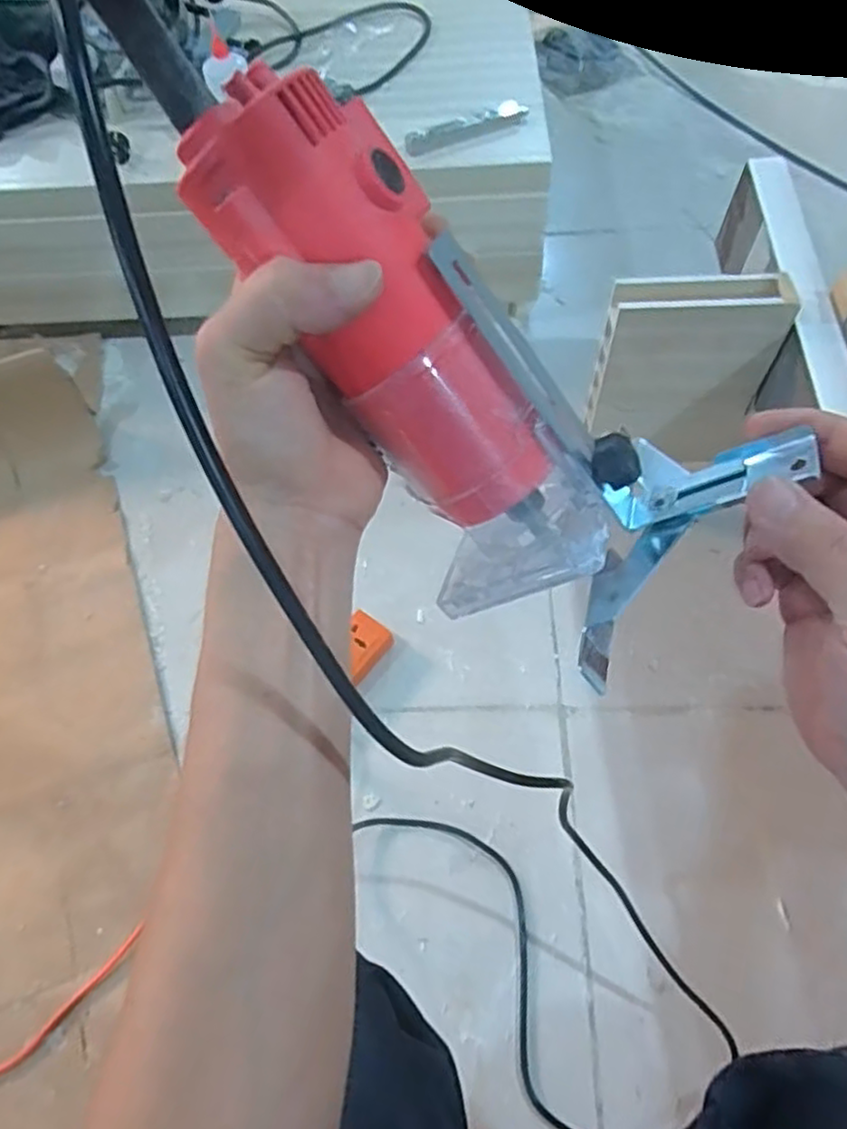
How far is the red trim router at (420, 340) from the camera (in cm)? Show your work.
Edge pixels: (234, 76), (561, 585)
Real size ~ 24.3 cm
Size in the image = sqrt((561 - 234)**2 + (585 - 76)**2) = 605 px
Focal length ~ 710 px
Distance = focal length * real size / size in the image = 710 * 24.3 / 605 = 28.5 cm
